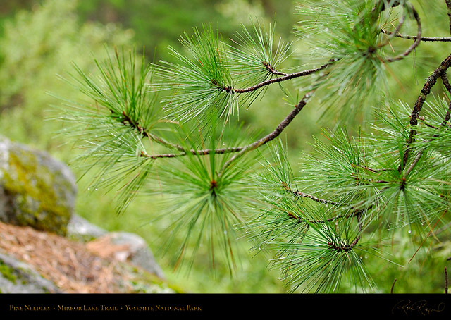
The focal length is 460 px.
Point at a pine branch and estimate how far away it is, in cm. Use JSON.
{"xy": [279, 80], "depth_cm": 136.9}
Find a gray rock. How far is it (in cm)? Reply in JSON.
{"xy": [134, 251], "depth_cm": 267.0}
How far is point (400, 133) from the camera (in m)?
1.371
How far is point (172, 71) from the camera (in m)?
1.436
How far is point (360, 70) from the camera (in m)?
1.203
